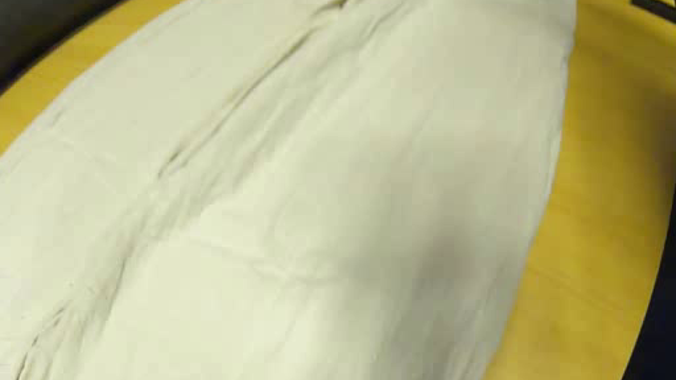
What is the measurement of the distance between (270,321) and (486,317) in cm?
10.7

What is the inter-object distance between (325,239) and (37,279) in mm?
203

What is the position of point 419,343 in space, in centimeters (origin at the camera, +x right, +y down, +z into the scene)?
(3.8, 8.0, 18.0)

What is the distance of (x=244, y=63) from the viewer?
339mm

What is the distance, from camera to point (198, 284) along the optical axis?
0.213m

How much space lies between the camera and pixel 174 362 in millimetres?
188

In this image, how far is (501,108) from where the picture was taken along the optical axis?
0.270m

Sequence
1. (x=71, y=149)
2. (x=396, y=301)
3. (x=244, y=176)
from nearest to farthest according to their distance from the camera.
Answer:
(x=396, y=301)
(x=244, y=176)
(x=71, y=149)

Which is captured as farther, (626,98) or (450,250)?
(626,98)

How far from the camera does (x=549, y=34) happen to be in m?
0.337

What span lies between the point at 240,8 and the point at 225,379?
16.66 inches

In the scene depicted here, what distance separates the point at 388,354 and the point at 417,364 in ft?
0.049

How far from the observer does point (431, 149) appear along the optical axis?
25.0 centimetres

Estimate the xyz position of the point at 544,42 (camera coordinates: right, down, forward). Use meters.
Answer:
(0.174, -0.162, 0.328)

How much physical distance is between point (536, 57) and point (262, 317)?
30.6 cm

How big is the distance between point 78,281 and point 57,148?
0.187m

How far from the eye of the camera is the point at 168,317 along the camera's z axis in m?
0.203

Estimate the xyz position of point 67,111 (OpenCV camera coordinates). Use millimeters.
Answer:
(-282, -115, 380)

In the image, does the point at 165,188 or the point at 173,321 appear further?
the point at 165,188

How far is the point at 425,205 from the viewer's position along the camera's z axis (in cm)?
22.6

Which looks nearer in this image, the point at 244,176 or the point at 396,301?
the point at 396,301

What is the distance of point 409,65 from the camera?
0.309 metres

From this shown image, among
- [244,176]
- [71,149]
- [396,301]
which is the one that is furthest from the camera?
[71,149]
